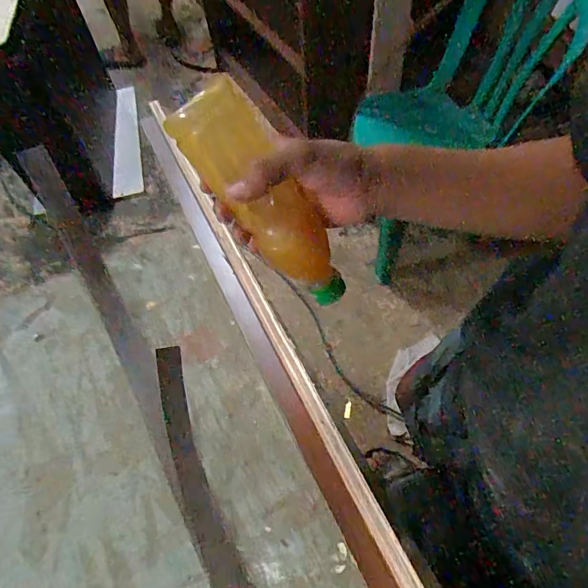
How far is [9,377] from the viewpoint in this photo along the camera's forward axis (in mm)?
595

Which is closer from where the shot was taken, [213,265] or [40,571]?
[40,571]

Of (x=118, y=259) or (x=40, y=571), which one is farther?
(x=118, y=259)

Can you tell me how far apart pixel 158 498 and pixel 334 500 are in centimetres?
19.4

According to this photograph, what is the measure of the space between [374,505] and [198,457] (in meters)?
0.205

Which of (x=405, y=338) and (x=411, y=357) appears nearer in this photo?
(x=411, y=357)

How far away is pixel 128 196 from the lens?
0.659m

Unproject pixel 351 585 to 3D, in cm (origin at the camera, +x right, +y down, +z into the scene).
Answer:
(5.6, 28.5, 44.6)

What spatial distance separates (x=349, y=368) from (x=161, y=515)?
1.085 m

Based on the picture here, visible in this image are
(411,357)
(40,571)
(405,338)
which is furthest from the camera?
(405,338)

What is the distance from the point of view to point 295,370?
51.3 centimetres

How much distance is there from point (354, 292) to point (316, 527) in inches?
44.44

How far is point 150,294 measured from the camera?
64.8 cm

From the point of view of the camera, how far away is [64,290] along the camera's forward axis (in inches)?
25.51

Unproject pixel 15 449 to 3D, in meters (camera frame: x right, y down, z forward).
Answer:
(-0.333, 0.185, 0.547)

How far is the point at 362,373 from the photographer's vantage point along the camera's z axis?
1537mm

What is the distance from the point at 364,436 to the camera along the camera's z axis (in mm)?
1341

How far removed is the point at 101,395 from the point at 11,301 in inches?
8.07

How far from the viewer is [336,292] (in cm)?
39.3

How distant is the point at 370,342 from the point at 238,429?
107.9cm

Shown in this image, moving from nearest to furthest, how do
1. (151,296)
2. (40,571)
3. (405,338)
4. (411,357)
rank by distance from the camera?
(40,571), (151,296), (411,357), (405,338)

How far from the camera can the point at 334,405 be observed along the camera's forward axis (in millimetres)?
1402

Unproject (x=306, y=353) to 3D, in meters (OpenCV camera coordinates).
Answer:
(0.043, 0.200, 1.521)
